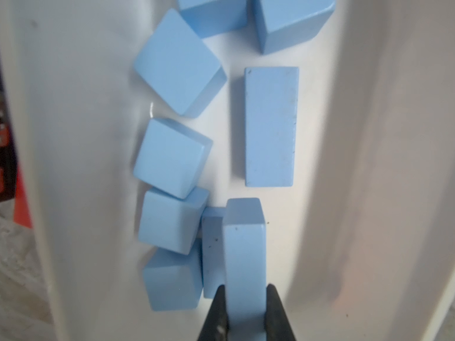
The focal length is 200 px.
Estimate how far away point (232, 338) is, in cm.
6.4
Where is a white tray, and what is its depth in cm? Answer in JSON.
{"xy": [416, 74], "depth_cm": 9.8}
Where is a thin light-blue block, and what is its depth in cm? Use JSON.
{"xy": [177, 64], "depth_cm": 8.8}
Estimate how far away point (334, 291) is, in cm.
14.6
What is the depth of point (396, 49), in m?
0.11
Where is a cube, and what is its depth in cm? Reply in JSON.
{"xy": [175, 149], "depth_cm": 9.8}
